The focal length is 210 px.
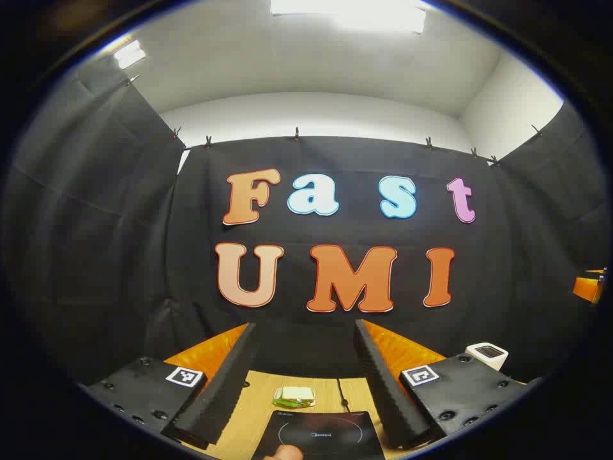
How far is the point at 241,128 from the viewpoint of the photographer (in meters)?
1.913

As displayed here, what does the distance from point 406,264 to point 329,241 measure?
0.339 meters

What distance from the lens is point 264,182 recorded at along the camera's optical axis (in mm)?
961

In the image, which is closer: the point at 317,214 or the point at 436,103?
the point at 317,214

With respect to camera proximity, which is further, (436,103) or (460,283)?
(436,103)

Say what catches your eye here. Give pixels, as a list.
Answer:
- sandwich (294, 397)
- induction cooktop (320, 436)

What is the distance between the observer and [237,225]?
0.919 meters

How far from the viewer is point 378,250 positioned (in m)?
0.783

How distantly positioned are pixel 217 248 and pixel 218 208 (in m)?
0.238

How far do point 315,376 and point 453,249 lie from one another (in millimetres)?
883

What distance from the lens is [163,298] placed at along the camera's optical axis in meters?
0.719

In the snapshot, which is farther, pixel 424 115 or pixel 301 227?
pixel 424 115

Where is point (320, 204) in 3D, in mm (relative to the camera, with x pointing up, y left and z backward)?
(125, -63, -886)

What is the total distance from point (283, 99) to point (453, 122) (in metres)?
2.180

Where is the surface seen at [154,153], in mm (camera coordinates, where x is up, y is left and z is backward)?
(474, 816, -803)

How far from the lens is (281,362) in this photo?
2.374ft

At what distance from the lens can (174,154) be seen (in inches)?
39.33

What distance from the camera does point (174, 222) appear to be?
89.6 centimetres
